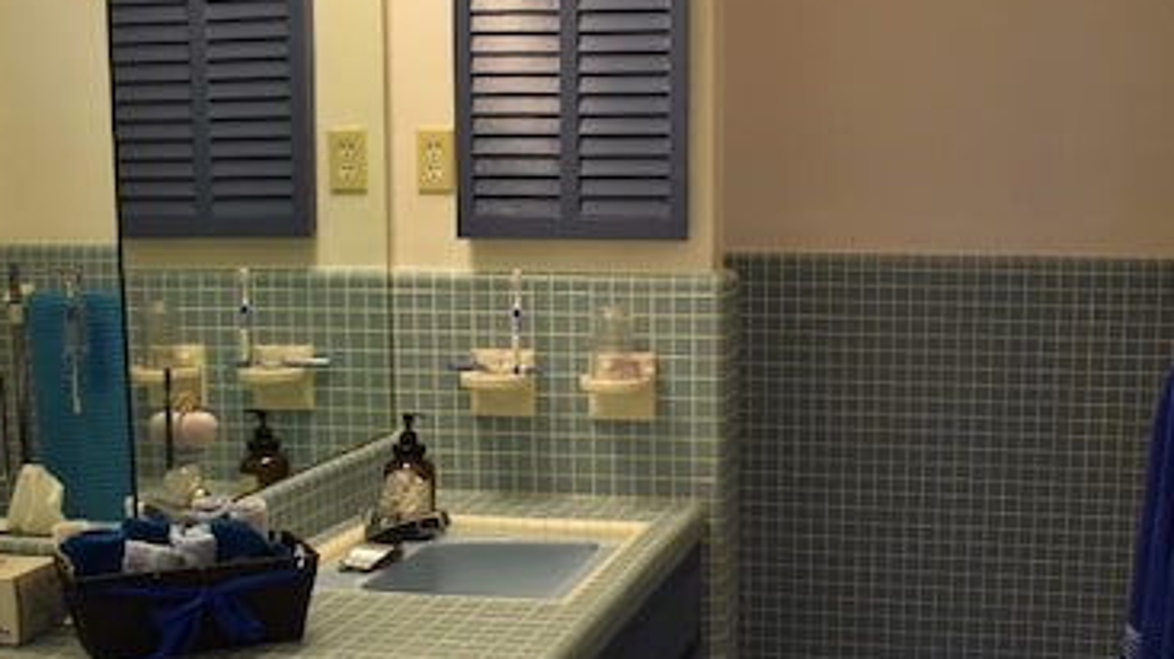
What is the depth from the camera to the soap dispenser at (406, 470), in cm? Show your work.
Edges: (404, 413), (406, 523)
True size across the line of sight ≈ 18.4 cm
Size in the image = √((406 − 404)² + (523 − 413)²) = 110 px
Focal length ≈ 1630 px
Distance from the camera = focal length × true size ÷ size in the image = 1630 × 18.4 ÷ 110 = 272.7 cm
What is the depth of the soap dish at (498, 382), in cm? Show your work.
Edges: (458, 382), (538, 382)
True size across the line of sight ≈ 14.4 cm
Size in the image = 538 − 458 = 80 px
Distance from the camera = focal length × true size ÷ size in the image = 1630 × 14.4 ÷ 80 = 293.4 cm
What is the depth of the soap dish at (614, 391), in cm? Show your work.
Edges: (580, 383), (657, 383)
True size across the line of sight ≈ 13.8 cm
Size in the image = 657 − 580 = 77 px
Distance from the camera = focal length × true size ÷ size in the image = 1630 × 13.8 ÷ 77 = 292.1 cm
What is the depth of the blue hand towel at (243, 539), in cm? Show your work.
Edges: (215, 545), (276, 545)
True size across the line of sight ≈ 7.7 cm
Size in the image = 276 − 215 = 61 px
Distance from the camera = focal length × true size ÷ size in the image = 1630 × 7.7 ÷ 61 = 205.8 cm
